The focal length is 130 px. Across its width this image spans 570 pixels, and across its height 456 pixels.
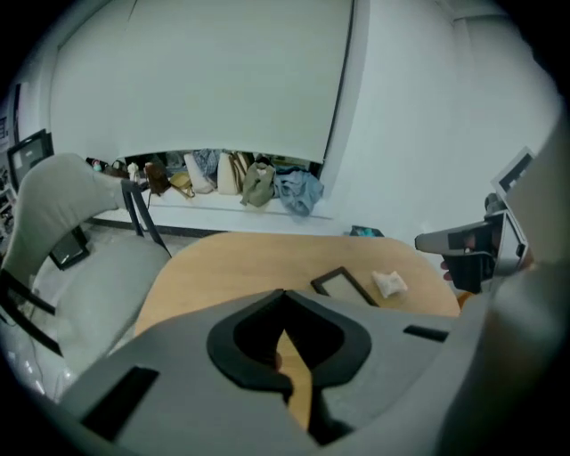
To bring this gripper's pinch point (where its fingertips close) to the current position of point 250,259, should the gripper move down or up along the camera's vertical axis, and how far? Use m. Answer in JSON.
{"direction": "down", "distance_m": 0.037}

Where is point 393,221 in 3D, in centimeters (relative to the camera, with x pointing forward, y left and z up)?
(99.8, -96.0, 3.2)

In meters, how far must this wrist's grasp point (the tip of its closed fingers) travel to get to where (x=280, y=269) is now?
0.23

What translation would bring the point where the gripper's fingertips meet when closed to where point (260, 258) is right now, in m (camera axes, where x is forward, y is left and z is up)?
(0.235, 0.072, -0.036)

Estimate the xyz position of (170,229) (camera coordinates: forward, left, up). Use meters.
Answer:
(0.875, 0.901, -0.035)

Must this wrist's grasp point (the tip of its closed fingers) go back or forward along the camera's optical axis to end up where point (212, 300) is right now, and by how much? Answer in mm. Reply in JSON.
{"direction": "forward", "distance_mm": 120}

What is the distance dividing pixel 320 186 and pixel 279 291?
0.91m

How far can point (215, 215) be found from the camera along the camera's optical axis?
0.84 metres

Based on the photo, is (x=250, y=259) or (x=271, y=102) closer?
(x=250, y=259)

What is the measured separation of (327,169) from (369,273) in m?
0.75

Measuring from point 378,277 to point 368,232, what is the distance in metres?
0.62

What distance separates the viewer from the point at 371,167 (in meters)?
0.73

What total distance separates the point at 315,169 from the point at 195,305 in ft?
3.66

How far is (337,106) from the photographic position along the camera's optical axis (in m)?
0.68

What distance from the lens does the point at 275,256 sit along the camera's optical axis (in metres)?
0.36

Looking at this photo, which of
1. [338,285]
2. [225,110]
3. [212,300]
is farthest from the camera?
[225,110]

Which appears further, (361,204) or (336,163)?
(361,204)

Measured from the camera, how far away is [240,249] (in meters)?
0.36

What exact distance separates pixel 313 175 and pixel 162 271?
1104 mm

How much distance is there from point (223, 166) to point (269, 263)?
0.62 m

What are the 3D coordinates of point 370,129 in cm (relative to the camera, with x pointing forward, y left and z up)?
(59.4, -48.8, 54.6)

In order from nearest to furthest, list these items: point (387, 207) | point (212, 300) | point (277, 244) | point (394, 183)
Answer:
point (212, 300)
point (277, 244)
point (394, 183)
point (387, 207)

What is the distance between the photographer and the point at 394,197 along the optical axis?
860mm

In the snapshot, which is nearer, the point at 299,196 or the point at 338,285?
the point at 338,285

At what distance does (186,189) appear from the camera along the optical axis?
72.7 centimetres

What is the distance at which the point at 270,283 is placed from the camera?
28.9 centimetres

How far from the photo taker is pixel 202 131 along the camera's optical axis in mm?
680
